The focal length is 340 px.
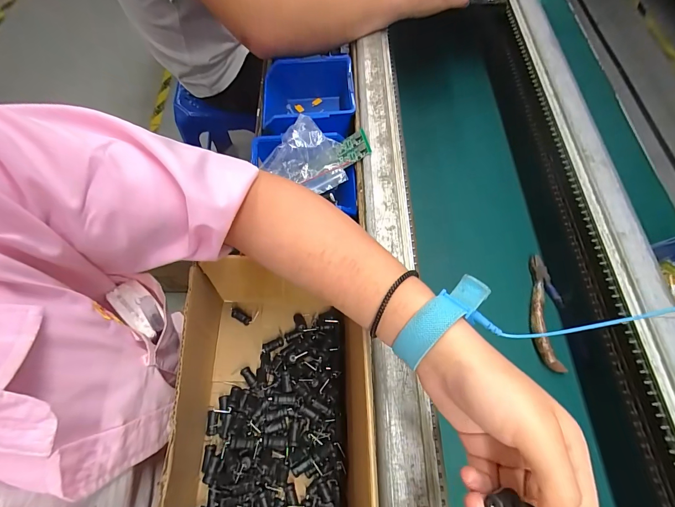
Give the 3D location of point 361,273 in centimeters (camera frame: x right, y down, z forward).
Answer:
(1.6, 1.3, 22.9)

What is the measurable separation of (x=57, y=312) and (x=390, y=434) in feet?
0.857

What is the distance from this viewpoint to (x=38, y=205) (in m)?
0.176

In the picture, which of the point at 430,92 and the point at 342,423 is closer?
the point at 342,423

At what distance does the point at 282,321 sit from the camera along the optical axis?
38.6 cm

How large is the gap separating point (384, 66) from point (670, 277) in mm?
492

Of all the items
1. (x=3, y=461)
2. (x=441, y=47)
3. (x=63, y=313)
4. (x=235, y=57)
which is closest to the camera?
(x=3, y=461)

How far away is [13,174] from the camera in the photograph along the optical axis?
16.6cm

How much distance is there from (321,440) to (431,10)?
614 mm

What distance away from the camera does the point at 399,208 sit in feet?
1.292

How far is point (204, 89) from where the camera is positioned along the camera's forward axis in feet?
2.480

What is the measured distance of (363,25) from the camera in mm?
492

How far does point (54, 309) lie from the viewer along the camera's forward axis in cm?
18.3

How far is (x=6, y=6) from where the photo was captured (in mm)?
1629

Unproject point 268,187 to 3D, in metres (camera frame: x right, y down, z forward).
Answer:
(-0.052, -0.050, 0.255)

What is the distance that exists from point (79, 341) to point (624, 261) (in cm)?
48.8

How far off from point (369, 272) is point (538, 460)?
134 millimetres

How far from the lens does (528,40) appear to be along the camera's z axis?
52.9 cm

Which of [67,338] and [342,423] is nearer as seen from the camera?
[67,338]

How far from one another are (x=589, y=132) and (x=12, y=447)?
58.9cm

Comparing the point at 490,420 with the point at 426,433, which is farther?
the point at 426,433

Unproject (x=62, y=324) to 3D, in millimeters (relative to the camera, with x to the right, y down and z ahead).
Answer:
(-150, 39, 184)

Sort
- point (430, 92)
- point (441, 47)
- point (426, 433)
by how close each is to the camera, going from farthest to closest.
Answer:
point (430, 92)
point (441, 47)
point (426, 433)
